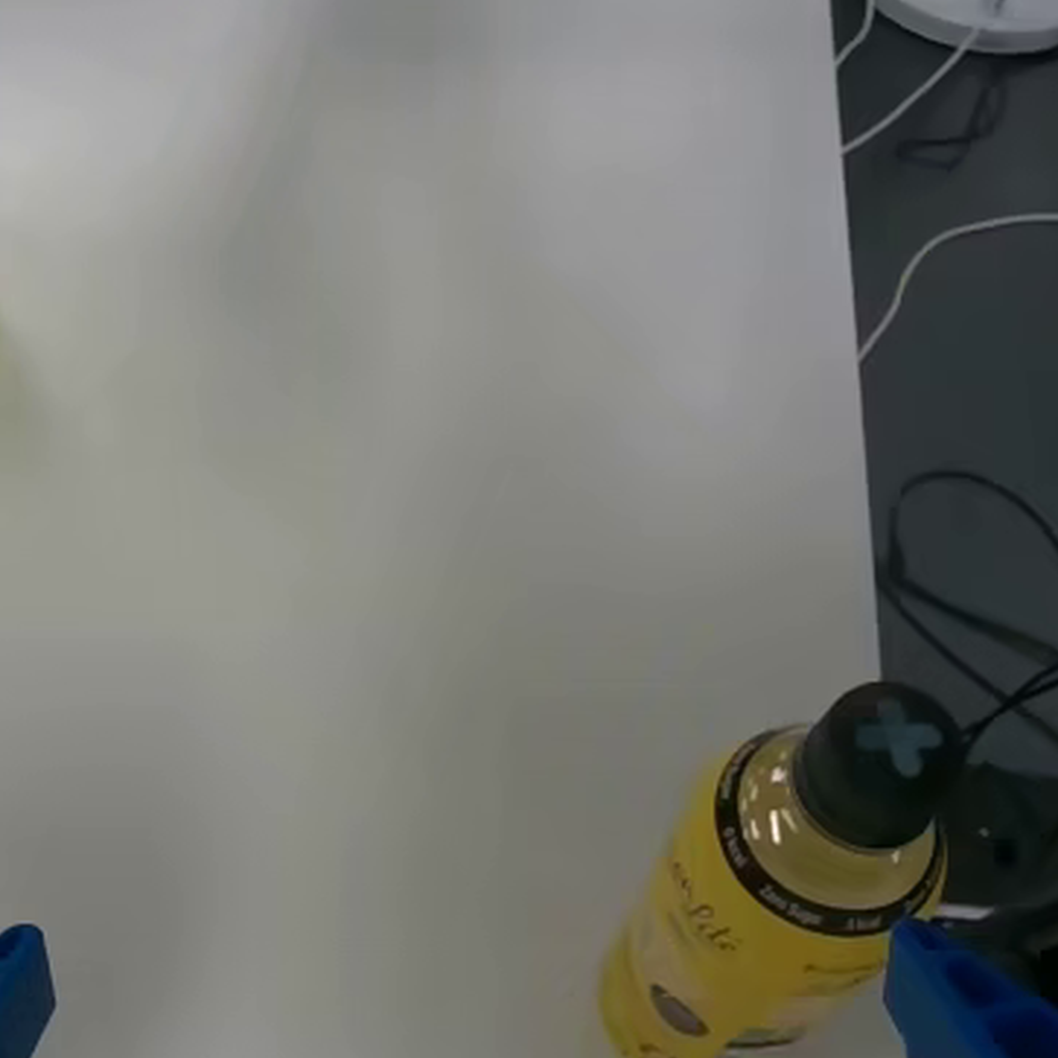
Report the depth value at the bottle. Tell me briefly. Estimated at 25.8 centimeters.
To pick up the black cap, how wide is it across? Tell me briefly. It measures about 3.5 centimeters.
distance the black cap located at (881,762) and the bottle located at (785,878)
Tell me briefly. I get 4.1 centimeters.
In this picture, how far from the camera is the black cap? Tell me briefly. It's 23.3 centimeters away.
